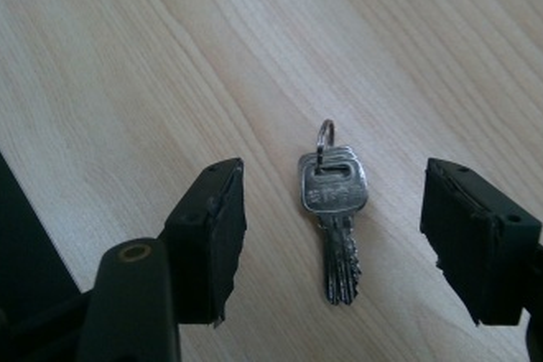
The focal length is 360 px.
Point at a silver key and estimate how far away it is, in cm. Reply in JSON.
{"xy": [331, 173], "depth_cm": 13.2}
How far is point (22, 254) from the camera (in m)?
0.136
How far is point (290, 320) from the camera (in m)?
0.133
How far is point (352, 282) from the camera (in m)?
0.129
